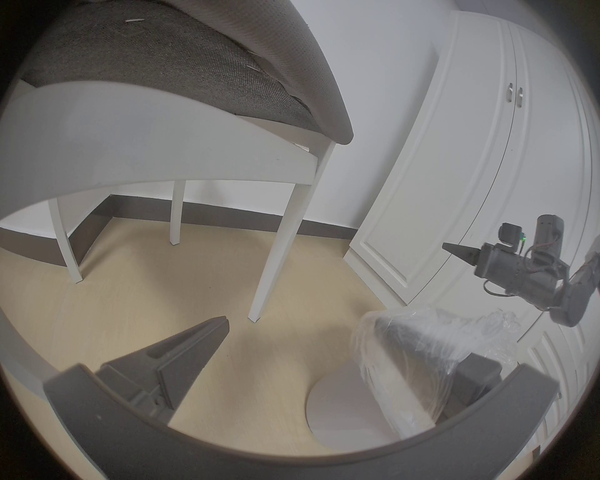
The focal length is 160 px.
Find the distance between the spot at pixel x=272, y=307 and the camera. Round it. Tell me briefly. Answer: About 0.44 m from the camera.
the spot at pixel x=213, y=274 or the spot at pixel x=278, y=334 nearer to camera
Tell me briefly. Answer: The spot at pixel x=278, y=334 is nearer the lens.
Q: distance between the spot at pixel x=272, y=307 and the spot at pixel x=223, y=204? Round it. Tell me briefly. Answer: Approximately 0.45 m.
